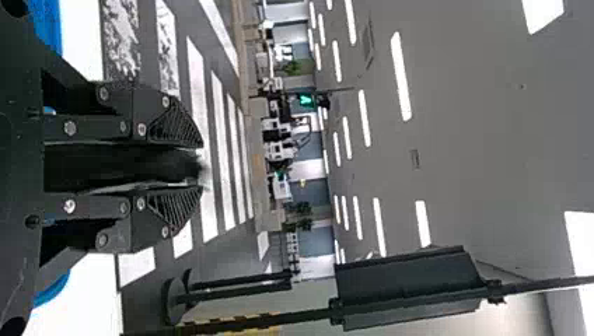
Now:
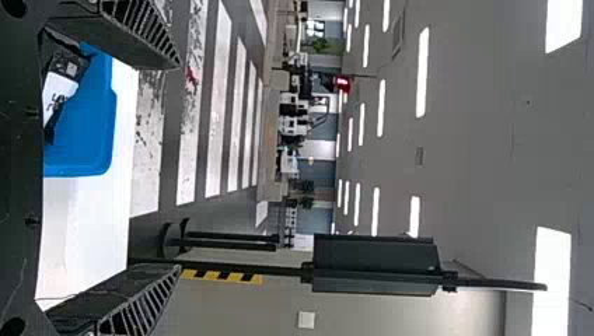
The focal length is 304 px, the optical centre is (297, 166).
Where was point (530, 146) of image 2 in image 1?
[534, 130]
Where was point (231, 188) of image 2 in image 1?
[229, 225]
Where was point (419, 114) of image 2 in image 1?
[406, 117]
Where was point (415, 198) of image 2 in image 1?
[419, 202]
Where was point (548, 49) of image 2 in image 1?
[532, 30]
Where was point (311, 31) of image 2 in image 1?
[280, 56]
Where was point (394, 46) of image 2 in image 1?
[366, 57]
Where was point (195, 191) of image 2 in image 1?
[192, 237]
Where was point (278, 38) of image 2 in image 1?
[249, 67]
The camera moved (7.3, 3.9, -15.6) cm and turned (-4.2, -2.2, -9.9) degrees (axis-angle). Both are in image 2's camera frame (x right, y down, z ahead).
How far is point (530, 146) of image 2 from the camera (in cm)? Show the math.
Same point in image 1: (534, 130)
Lens distortion: small
With the camera's turn undone = (534, 130) rotated by (4.2, 2.2, 9.9) degrees = (560, 150)
Parallax in x = 560 - 530 = 30 px
Pixels from centre = 560 - 297 = 263 px
Depth = (focal length * move right - pixels from centre * move ahead) / parallax = (304 * 7.3 - 263 * (-15.6)) / 30 = (2219.2 - (-4102.8)) / 30 = 6322 / 30 = 210.7 cm
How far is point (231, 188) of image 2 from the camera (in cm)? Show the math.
Same point in image 1: (229, 225)
Lens distortion: small
With the camera's turn undone = (229, 225) rotated by (4.2, 2.2, 9.9) degrees = (235, 191)
Parallax in x = 235 - 231 = 4 px, too small to triangulate
Estimated depth: about 411.8 cm
